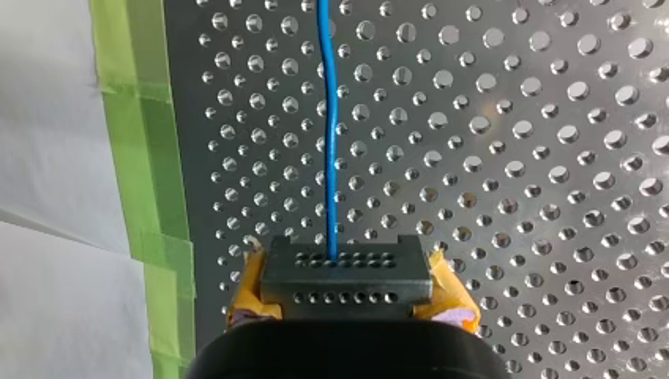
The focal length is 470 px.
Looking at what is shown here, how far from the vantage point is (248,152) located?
28.1 centimetres

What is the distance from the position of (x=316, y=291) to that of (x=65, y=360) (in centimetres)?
41.4

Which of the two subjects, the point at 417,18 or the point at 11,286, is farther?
the point at 11,286

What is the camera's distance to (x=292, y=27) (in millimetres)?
243

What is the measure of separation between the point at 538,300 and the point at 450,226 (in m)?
0.063

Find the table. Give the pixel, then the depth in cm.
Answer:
[523, 176], 23.6 cm

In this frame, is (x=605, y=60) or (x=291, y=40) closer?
(x=605, y=60)

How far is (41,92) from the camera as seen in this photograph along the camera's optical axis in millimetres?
311

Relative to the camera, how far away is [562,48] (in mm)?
210

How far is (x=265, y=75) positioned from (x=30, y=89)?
17.2 centimetres

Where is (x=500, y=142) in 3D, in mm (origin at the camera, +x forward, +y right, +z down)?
(237, 82, -30)

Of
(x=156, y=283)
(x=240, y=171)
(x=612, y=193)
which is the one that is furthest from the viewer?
(x=156, y=283)

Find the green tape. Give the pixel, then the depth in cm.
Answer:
[136, 142], 30.2 cm

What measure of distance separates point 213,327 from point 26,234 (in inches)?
6.67

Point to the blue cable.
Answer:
[332, 119]

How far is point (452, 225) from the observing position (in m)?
0.258

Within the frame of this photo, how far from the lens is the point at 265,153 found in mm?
277

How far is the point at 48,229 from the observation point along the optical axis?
1.187ft

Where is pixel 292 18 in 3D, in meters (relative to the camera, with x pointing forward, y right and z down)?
(0.241, -0.022, -0.093)

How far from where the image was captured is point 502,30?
0.214 meters
